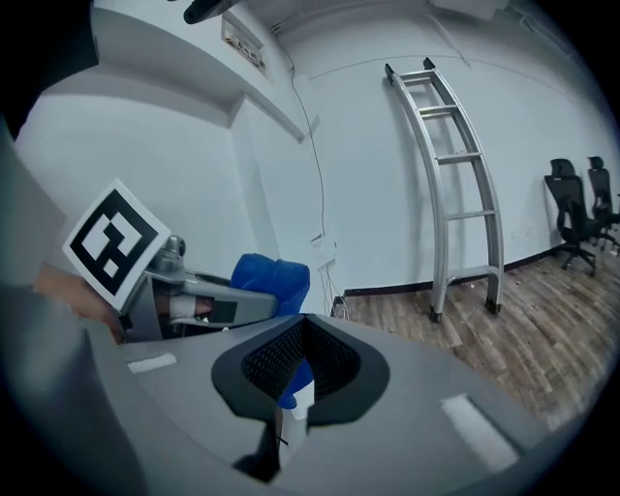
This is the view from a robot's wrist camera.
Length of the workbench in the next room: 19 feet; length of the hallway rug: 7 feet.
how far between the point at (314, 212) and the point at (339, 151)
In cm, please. 55 centimetres
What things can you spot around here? A metal ladder, black office chairs, a black-and-white square marker, something bright blue, some cables and a gripper.
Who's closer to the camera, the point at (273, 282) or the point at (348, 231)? the point at (273, 282)
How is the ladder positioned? Upright, leaning against the wall
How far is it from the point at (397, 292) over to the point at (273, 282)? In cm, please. 140 centimetres
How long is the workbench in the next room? 19 feet
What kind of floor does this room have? Wood-look planks
